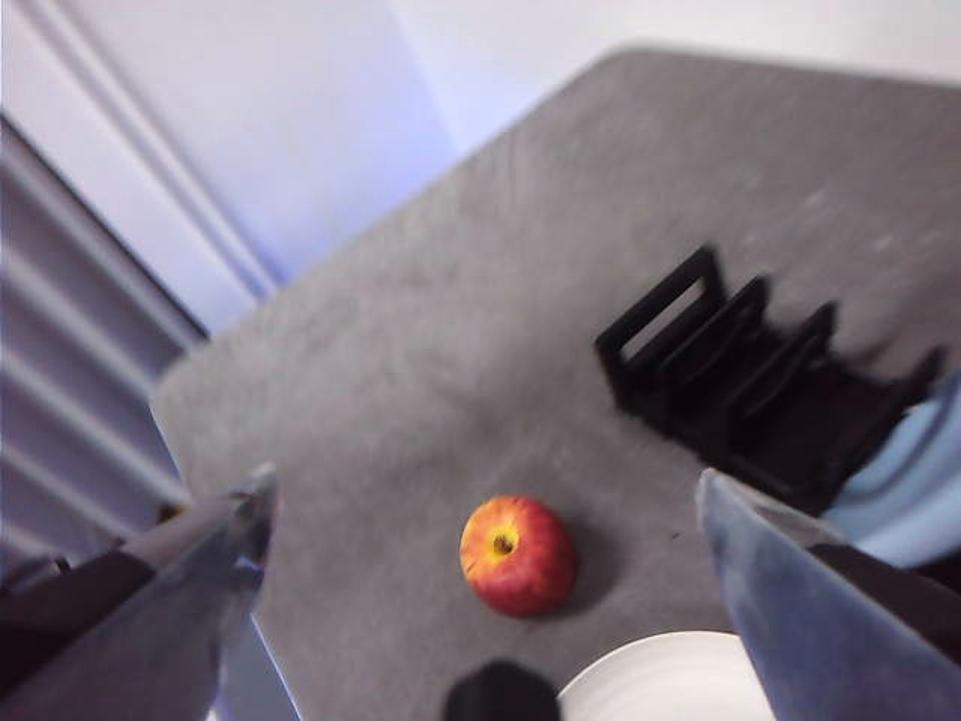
Operator: To sit in the horizontal centre of the image, should the plate near column 692, row 675 move right or left?
Robot: Left
Operator: in the frame, does the plate near column 692, row 675 sit left or right of the apple?
Robot: Right
Operator: Down or up in the picture: which way must the apple go to end up at the plate near column 692, row 675?
Robot: Down
